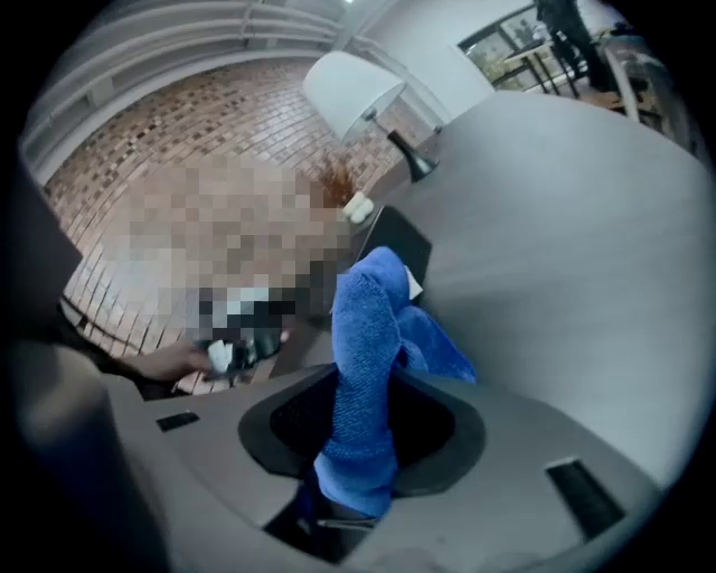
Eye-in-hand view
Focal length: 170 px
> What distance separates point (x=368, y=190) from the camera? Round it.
roughly 101 cm
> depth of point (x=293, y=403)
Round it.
roughly 6 cm
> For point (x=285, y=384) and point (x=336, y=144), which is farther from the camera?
point (x=336, y=144)
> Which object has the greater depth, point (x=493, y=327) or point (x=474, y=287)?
point (x=474, y=287)
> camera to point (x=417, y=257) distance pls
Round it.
roughly 20 cm
